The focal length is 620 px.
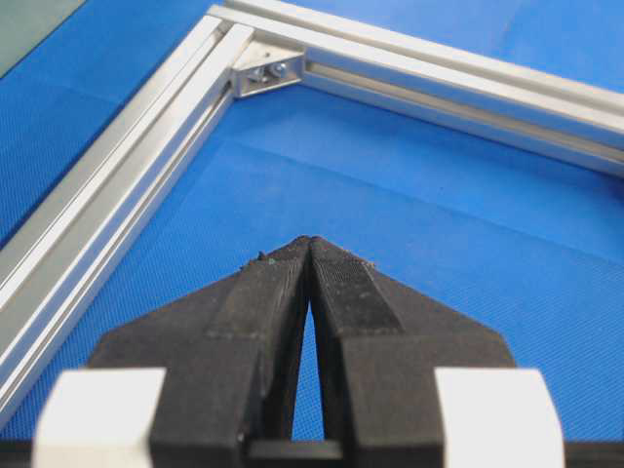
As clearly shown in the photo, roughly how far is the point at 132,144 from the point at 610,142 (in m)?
0.228

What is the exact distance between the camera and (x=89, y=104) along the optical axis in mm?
327

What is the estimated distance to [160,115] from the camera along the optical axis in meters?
0.303

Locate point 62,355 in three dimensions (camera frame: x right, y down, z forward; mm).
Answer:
(-92, 48, 238)

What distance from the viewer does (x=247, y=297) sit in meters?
0.097

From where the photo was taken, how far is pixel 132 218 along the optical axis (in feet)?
0.888

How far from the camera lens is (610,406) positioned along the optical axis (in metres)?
0.236

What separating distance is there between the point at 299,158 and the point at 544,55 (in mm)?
174

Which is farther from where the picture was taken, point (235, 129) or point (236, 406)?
point (235, 129)

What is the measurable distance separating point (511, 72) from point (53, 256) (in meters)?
0.233

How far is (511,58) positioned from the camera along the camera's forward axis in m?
0.367

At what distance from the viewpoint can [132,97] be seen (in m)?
0.332

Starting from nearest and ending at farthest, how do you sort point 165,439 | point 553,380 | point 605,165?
point 165,439 < point 553,380 < point 605,165

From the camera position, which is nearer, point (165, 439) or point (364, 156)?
point (165, 439)

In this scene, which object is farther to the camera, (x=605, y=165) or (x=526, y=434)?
(x=605, y=165)

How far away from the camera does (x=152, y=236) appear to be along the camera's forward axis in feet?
0.902

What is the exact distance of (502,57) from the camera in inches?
14.50

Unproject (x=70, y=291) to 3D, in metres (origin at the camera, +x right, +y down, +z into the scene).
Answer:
(-0.090, 0.024, 0.241)

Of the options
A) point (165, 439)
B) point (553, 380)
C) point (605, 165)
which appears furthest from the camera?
point (605, 165)

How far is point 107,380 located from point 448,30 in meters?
0.362

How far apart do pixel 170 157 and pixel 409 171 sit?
116 millimetres

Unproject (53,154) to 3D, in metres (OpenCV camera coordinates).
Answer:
(-0.121, -0.037, 0.303)

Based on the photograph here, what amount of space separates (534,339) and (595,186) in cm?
9.9
